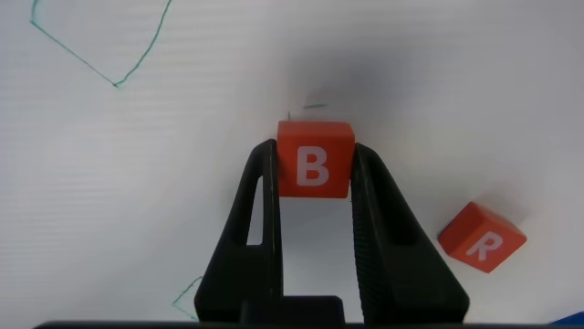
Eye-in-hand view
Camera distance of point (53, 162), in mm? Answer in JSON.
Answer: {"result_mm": 152}
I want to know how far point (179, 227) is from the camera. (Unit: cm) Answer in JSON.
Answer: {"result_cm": 17.0}
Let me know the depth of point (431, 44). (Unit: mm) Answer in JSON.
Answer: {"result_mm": 125}
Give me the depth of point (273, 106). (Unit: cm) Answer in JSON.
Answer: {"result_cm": 13.8}
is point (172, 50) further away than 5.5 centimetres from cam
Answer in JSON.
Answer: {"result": true}
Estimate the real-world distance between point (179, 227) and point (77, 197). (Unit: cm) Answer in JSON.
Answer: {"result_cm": 5.7}
